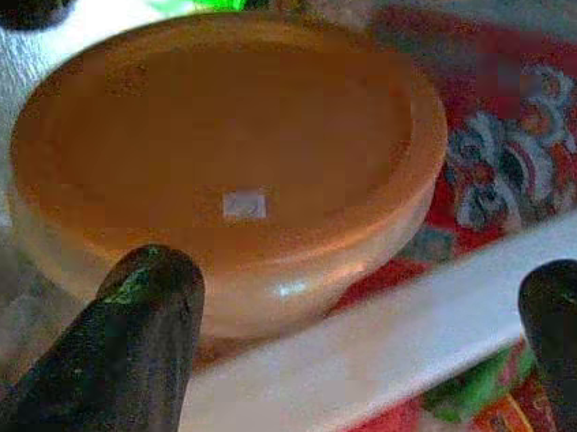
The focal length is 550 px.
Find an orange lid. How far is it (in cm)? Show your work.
Pixel: (303, 161)
Opposite edges: (12, 141), (445, 141)
Size in the image = 445 - 12 = 433 px
Real size ≈ 12.9 cm
Distance from the camera = focal length · real size / size in the image = 550 · 12.9 / 433 = 16.4 cm
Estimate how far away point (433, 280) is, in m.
0.189
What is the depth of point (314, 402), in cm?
15.8
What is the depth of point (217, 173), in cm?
16.4
